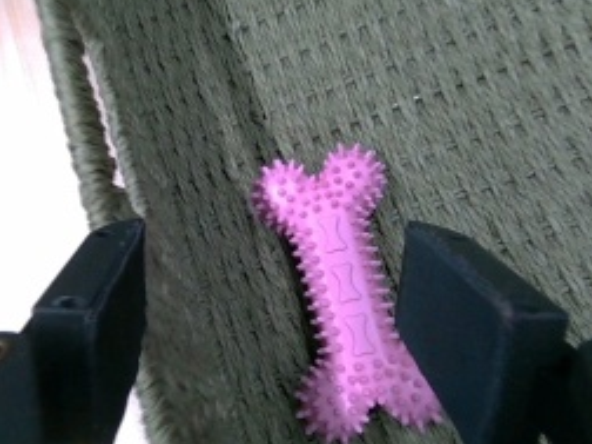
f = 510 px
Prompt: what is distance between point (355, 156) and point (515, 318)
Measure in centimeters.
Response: Straight line: 15.2 cm.

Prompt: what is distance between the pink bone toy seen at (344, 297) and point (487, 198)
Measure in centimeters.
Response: Straight line: 8.7 cm.

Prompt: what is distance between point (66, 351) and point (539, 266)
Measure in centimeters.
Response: Straight line: 21.5 cm.

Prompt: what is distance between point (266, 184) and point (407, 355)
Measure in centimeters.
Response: Straight line: 8.7 cm.

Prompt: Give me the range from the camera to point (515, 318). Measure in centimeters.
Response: It's roughly 7.2 cm from the lens.

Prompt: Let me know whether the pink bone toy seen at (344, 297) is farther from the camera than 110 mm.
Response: yes

